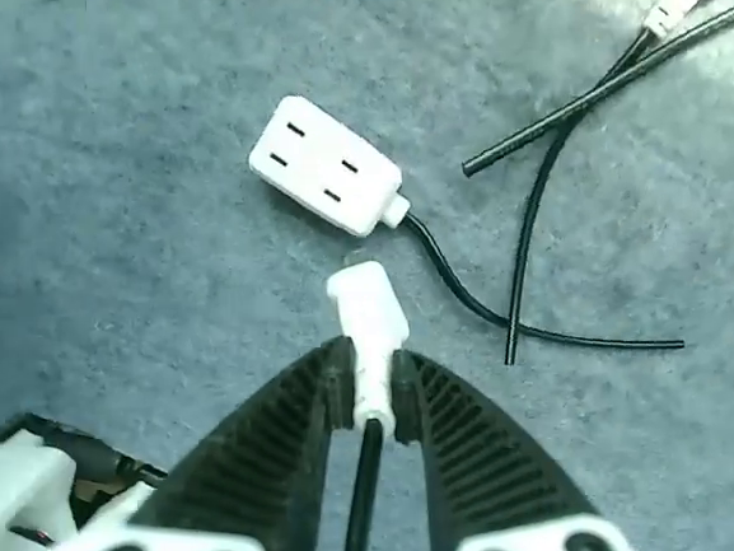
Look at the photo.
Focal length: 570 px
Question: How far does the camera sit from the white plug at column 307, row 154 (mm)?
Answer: around 199 millimeters

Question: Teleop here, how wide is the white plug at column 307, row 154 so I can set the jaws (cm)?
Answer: around 3.1 centimeters

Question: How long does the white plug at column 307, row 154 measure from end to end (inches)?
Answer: around 2.2 inches

